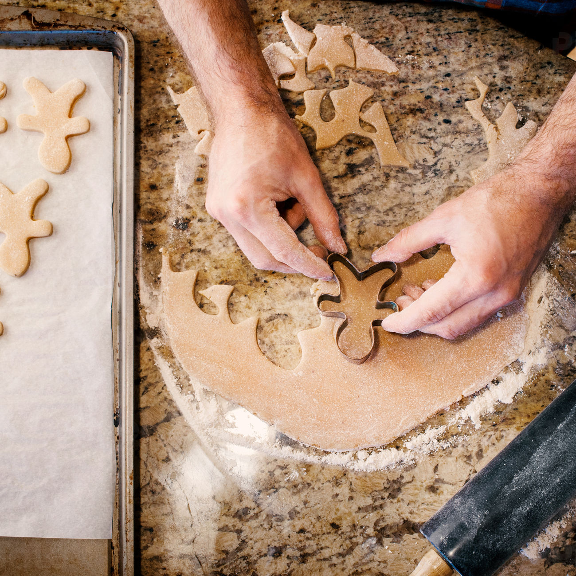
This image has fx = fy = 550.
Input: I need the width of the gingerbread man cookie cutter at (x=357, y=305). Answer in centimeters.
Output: about 6.6cm
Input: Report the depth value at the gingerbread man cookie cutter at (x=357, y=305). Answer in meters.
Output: about 0.448m
